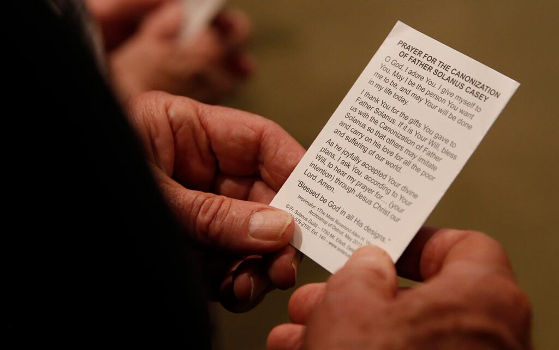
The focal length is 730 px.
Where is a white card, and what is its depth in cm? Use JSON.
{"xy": [391, 147], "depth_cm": 31.7}
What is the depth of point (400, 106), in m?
0.320
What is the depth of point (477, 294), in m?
0.270
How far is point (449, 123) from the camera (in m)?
0.309
